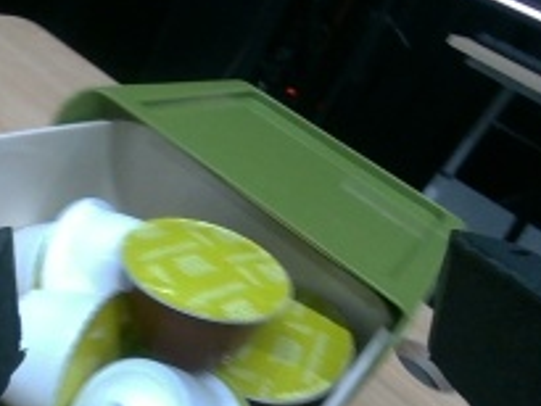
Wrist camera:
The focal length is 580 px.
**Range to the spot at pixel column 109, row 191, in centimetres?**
24.6

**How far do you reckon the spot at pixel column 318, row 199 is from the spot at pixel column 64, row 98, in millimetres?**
356

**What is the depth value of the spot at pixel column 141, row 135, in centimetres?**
22.3

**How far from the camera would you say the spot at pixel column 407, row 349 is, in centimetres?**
44.4

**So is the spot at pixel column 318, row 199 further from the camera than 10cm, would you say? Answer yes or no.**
yes

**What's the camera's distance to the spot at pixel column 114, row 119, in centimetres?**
22.4

